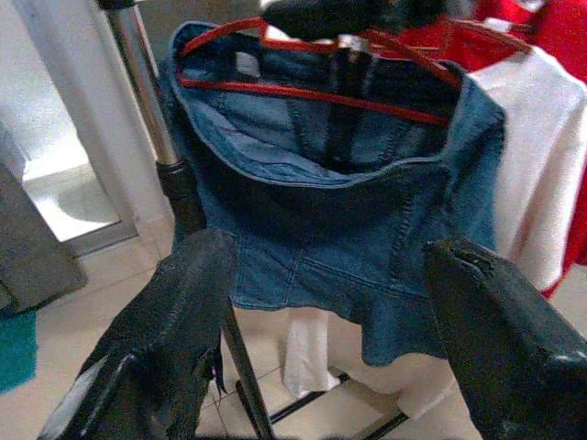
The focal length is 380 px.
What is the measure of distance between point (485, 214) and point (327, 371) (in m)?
0.617

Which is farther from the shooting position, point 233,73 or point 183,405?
point 233,73

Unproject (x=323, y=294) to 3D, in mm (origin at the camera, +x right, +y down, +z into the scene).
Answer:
(28, 82, 417)

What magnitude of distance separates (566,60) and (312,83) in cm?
27.7

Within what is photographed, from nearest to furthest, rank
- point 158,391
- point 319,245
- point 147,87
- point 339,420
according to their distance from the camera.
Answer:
point 158,391
point 147,87
point 319,245
point 339,420

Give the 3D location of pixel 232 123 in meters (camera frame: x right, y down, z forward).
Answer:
(-0.064, -0.095, 0.367)

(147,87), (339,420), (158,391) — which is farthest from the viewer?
(339,420)

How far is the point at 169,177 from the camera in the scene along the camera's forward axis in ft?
1.015

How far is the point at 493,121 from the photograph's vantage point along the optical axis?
299 millimetres

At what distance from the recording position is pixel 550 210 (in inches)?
17.21

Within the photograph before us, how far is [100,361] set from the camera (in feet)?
0.193

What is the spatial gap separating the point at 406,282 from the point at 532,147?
0.662ft

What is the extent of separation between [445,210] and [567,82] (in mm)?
183

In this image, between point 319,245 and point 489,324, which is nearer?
point 489,324

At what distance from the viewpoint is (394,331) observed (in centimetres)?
41.6

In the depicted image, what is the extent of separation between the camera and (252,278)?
0.422 m

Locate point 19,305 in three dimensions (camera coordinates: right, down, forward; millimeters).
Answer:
(-776, 238, 1042)

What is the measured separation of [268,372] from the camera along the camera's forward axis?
3.030 ft

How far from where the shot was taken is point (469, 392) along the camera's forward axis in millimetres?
78

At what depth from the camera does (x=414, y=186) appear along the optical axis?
0.322 meters

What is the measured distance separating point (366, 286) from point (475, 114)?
194 millimetres

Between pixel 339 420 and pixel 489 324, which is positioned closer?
pixel 489 324

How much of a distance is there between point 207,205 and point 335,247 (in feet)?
0.452
